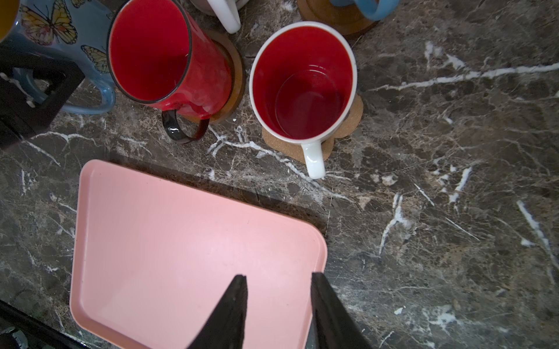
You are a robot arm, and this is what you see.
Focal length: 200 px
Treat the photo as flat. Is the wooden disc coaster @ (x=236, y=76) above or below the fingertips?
above
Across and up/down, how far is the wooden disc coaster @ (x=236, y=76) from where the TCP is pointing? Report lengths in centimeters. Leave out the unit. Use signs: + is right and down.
[-5.0, -7.9]
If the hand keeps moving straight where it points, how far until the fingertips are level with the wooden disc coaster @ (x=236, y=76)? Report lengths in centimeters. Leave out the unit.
20.5
